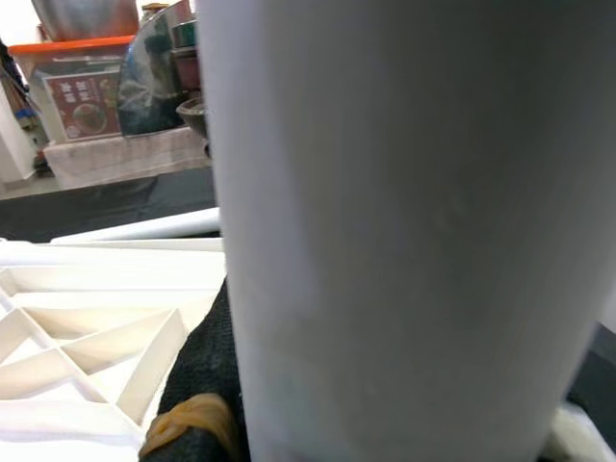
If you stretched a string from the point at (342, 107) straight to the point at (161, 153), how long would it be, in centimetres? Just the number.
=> 109.4
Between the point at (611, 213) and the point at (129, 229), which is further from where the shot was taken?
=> point at (129, 229)
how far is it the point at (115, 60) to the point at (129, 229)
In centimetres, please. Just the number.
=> 71.0
